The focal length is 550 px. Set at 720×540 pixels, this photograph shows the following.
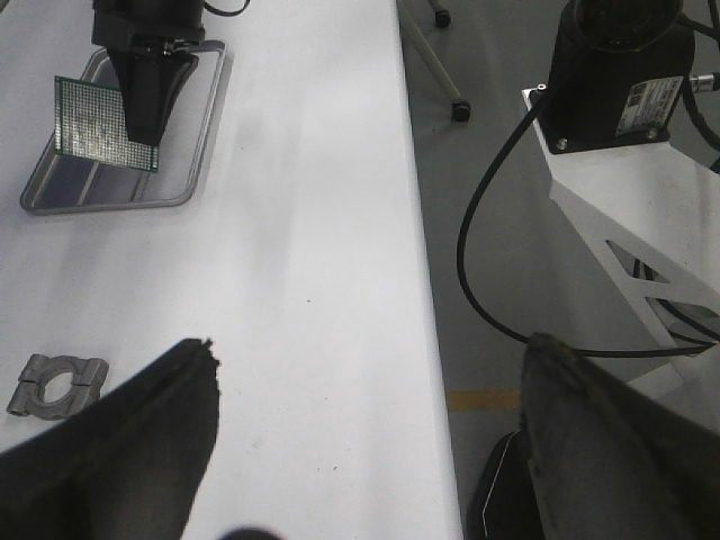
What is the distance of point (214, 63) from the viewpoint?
574mm

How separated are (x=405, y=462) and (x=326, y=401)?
0.196 ft

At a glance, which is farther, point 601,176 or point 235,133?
point 235,133

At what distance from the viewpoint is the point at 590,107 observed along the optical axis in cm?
41.3

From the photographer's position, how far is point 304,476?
1.028 ft

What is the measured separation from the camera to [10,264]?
0.428 meters

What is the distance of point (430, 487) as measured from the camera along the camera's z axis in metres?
0.304

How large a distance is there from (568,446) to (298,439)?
0.258 meters

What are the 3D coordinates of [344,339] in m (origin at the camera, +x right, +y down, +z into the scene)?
(-0.011, 0.062, 0.364)

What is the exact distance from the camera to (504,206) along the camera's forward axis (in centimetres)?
143.9

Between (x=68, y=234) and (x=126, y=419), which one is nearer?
(x=126, y=419)

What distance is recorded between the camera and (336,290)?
389mm

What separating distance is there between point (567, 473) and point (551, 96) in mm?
376

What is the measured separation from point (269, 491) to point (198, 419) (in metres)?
0.235

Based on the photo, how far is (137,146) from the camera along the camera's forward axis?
428 millimetres

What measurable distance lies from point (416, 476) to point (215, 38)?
500mm

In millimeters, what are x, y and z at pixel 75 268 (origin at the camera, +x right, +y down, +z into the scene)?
(-216, 18, 421)

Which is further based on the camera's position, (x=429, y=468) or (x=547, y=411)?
(x=429, y=468)

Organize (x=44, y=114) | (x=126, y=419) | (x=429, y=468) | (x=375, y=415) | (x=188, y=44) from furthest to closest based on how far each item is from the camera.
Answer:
(x=44, y=114)
(x=188, y=44)
(x=375, y=415)
(x=429, y=468)
(x=126, y=419)

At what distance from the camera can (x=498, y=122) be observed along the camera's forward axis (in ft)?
5.314

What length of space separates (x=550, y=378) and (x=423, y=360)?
25.6 centimetres

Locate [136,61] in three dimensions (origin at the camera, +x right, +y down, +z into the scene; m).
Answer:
(-0.158, -0.130, 0.392)

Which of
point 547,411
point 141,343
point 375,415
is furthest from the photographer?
point 141,343
